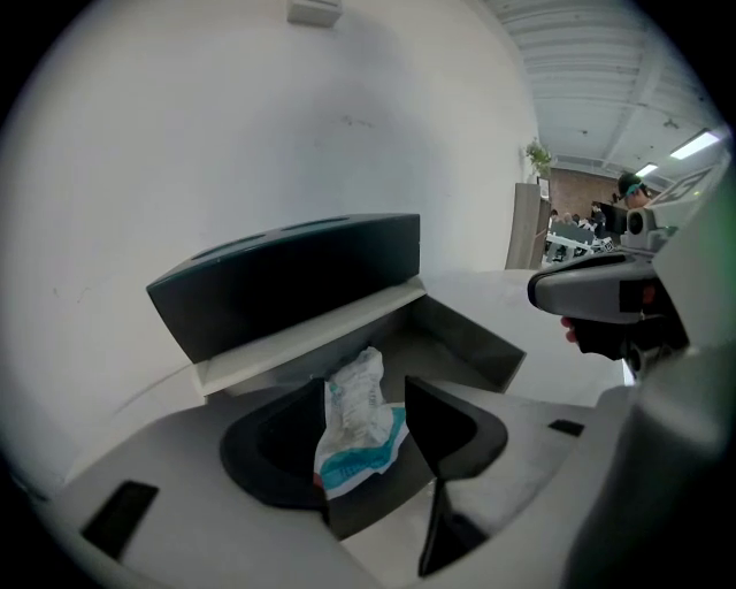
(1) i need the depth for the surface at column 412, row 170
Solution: About 309 mm.
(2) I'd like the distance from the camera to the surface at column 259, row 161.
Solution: About 176 mm.
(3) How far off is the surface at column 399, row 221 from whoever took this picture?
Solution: About 156 mm.
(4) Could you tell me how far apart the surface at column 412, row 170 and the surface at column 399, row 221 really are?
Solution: About 248 mm.
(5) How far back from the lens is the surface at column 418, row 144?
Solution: About 291 mm.
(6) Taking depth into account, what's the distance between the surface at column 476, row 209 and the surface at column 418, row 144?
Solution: About 326 mm.
